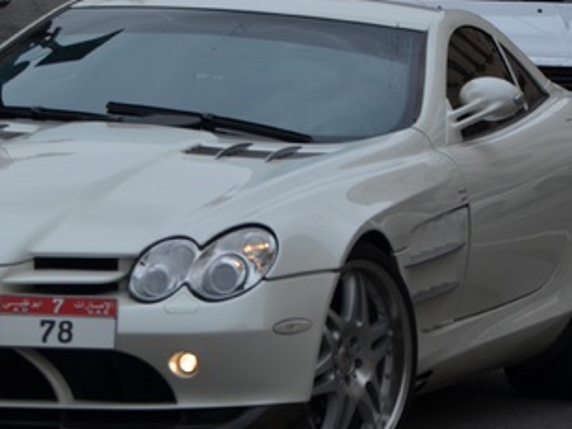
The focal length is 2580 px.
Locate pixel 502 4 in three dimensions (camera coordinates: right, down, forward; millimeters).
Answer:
(1049, -1018, 12592)

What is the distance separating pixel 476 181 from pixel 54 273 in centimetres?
177

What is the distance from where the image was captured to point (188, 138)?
24.0 feet

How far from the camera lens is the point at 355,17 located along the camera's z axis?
8.17 m

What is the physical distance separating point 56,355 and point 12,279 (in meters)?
0.22

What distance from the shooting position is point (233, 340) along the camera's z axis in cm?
640

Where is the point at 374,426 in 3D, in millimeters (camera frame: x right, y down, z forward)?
(239, 573, 7011)

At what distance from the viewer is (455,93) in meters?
8.10

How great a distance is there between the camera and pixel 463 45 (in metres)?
8.36

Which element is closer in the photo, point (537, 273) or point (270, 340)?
point (270, 340)

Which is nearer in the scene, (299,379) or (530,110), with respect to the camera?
(299,379)

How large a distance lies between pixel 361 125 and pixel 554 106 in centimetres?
143

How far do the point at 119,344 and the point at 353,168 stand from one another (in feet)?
3.58

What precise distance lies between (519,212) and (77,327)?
6.84ft

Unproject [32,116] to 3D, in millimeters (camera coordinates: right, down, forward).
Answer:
(-753, -293, 7658)

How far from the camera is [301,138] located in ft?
24.4

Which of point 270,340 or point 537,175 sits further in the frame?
point 537,175

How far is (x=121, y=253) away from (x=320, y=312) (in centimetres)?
55

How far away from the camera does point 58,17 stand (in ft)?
27.5

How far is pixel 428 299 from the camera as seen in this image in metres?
7.34

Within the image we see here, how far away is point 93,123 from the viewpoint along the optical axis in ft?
24.7
